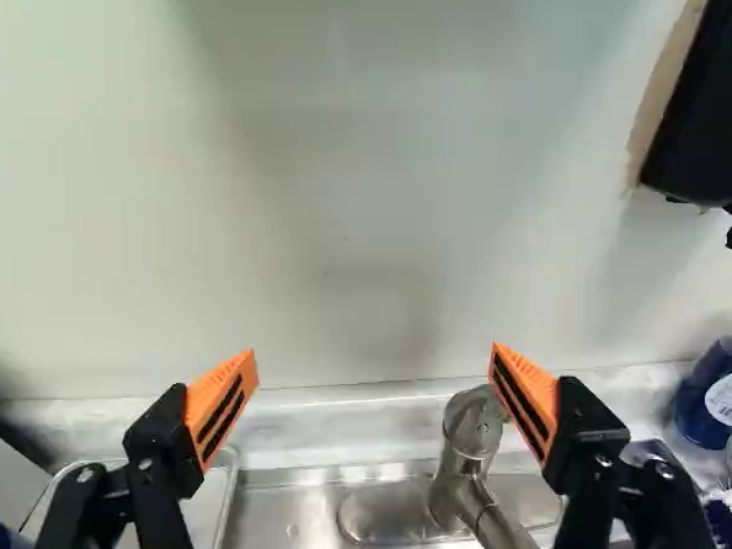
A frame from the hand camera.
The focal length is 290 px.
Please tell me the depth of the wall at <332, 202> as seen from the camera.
246 mm
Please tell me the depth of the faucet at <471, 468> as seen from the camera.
242 mm
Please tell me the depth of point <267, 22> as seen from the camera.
186 mm
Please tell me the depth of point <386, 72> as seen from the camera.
201 mm
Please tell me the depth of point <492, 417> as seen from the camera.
228 mm
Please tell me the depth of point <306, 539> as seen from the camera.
316 mm
